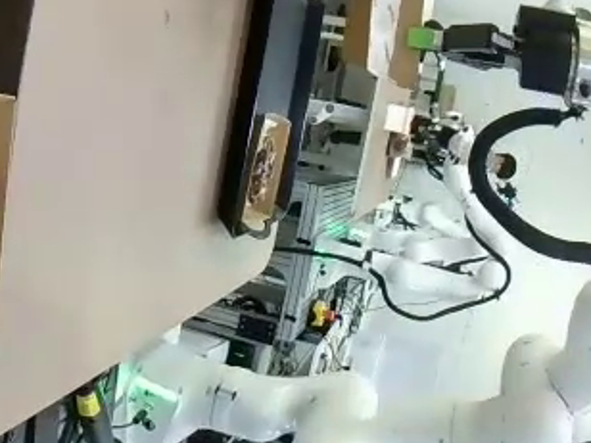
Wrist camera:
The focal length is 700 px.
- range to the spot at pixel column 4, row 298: 46.9 cm
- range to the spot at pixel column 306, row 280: 267.7 cm
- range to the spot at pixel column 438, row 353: 389.5 cm
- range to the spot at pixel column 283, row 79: 103.3 cm
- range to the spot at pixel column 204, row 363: 112.5 cm
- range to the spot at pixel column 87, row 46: 50.7 cm
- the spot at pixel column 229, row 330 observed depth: 282.9 cm
